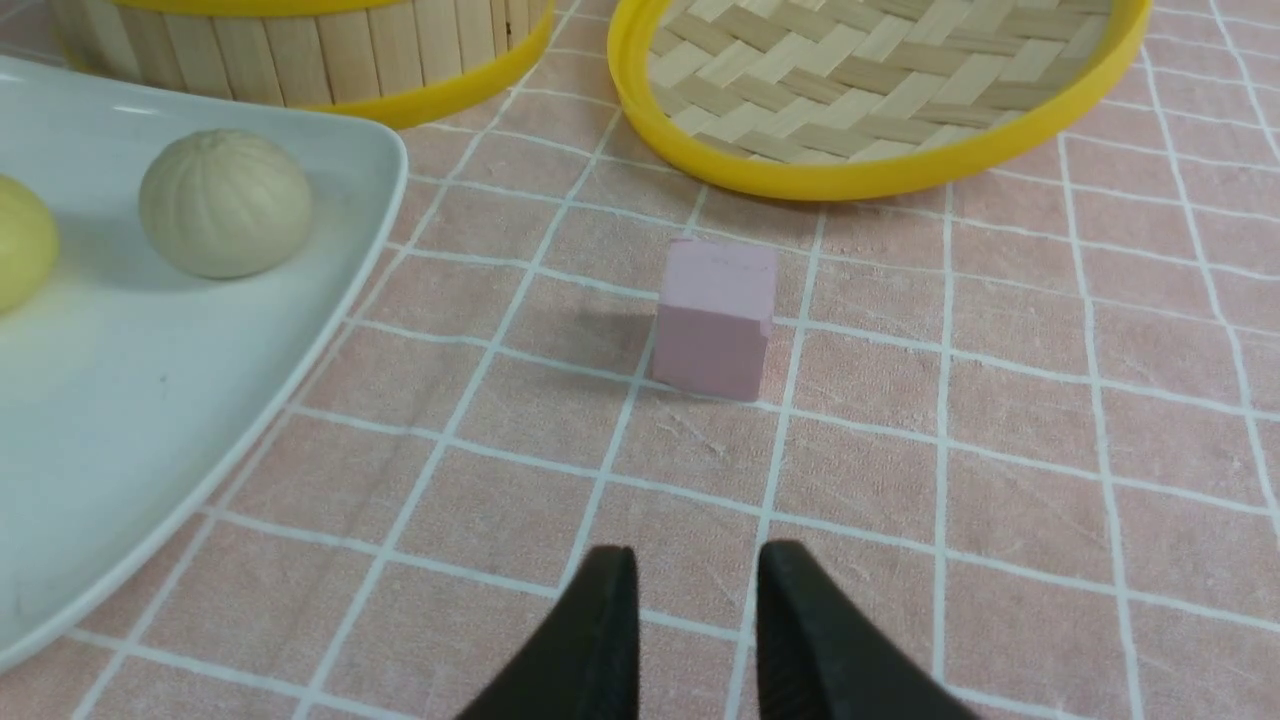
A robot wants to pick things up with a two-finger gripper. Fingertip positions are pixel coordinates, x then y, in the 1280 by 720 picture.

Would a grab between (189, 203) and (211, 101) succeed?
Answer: No

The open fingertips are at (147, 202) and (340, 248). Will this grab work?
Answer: Yes

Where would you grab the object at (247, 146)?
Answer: [[95, 252], [370, 213]]

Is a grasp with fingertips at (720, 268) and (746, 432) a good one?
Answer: Yes

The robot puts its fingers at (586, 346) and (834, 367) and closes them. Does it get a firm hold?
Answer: Yes

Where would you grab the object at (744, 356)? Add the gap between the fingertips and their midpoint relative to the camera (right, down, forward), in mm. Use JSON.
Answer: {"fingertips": [[625, 327], [799, 351]], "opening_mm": 56, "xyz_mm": [17, -12, 289]}

